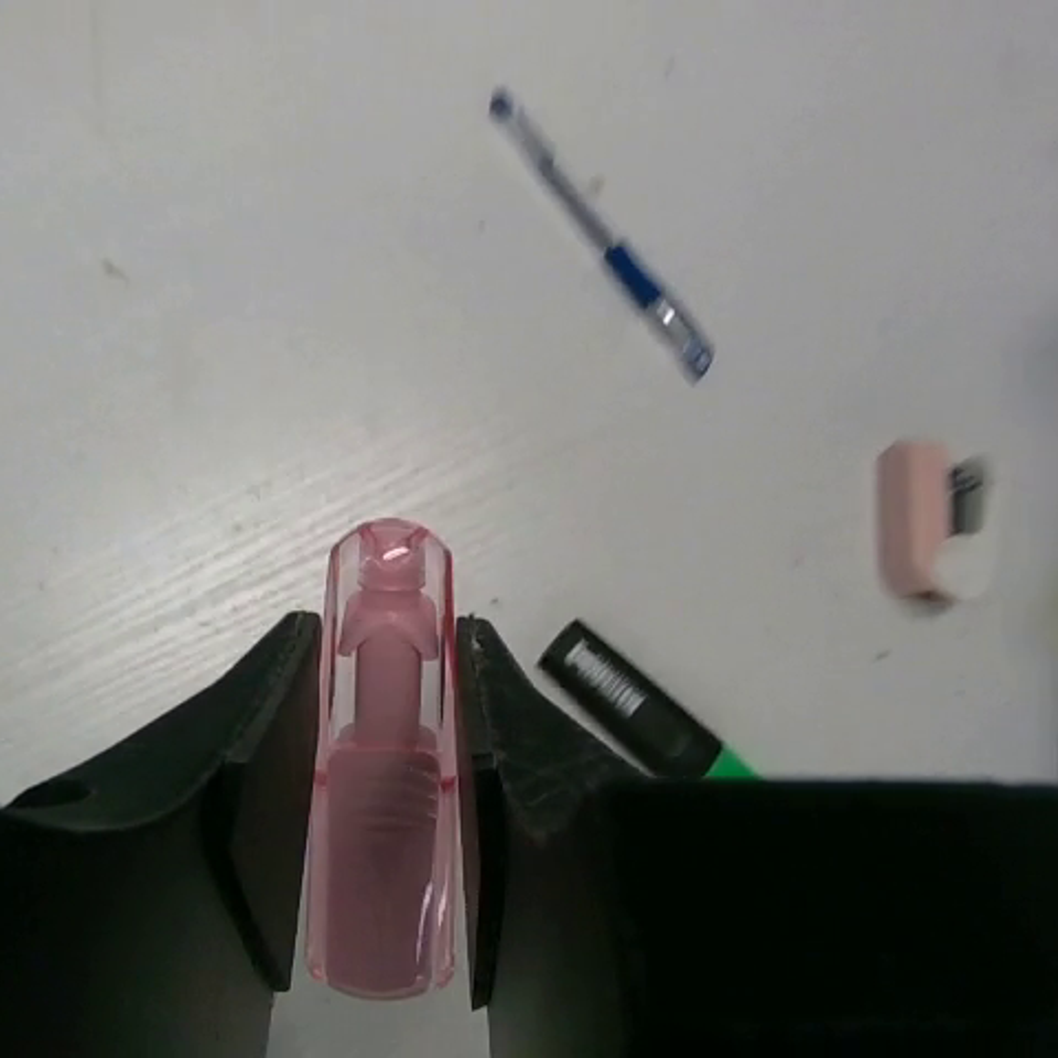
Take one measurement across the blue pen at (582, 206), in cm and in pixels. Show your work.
True span ≈ 15.2 cm
Endpoints: (494, 92), (707, 368)
Span in pixels = √((707 - 494)² + (368 - 92)²) = 349 px
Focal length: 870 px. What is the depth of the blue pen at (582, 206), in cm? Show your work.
Distance from the camera = focal length × true span / span in pixels = 870 × 15.2 / 349 = 37.9 cm
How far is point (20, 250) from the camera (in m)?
0.34
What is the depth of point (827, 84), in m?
0.40
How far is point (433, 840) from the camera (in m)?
0.13
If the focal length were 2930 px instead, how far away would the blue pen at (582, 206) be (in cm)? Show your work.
Distance from the camera = focal length × true span / span in pixels = 2930 × 15.2 / 349 = 127.6 cm
